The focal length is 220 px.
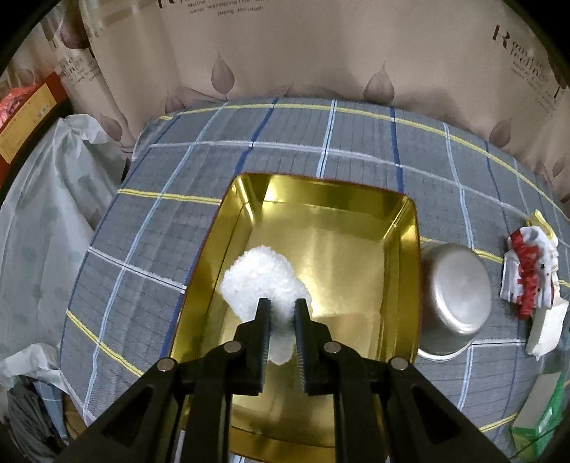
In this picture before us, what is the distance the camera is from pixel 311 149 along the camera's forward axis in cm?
27.4

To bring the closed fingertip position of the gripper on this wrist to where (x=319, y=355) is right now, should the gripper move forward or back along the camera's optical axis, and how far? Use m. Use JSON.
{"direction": "back", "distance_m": 0.058}

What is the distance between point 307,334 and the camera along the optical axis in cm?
8.5

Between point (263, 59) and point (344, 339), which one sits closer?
point (344, 339)

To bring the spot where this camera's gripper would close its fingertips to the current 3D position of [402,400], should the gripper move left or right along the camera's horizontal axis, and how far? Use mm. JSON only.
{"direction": "right", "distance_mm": 37}

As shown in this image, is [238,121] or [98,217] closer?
[238,121]

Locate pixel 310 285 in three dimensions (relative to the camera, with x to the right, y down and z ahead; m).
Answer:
(0.027, 0.037, 0.198)

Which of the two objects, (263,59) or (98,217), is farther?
(98,217)

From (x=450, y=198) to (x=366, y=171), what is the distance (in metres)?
0.126

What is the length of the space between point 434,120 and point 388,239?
0.278 meters

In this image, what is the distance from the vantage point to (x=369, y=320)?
178 mm

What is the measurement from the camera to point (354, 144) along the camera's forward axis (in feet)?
0.894

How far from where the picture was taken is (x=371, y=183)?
241 millimetres

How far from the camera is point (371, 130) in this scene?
28.4 cm

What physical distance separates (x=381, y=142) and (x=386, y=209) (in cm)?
14.3

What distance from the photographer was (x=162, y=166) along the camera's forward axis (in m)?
0.299

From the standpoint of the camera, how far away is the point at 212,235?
7.15 inches

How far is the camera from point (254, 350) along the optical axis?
0.251 feet

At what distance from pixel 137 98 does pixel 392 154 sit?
48.9 cm

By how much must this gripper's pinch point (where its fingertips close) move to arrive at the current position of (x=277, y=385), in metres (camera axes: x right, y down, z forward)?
(-0.003, 0.087, 0.032)

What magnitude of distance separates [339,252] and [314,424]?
165 mm

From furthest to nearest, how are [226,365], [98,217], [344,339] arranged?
[98,217]
[344,339]
[226,365]

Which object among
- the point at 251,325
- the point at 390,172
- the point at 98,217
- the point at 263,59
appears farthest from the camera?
the point at 98,217

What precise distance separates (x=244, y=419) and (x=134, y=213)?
0.292 metres

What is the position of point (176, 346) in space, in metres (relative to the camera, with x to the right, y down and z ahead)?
(-0.080, 0.077, 0.141)

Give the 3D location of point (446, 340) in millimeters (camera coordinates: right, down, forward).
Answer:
(145, 83, 138)

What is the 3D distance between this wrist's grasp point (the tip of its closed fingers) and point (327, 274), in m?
0.083
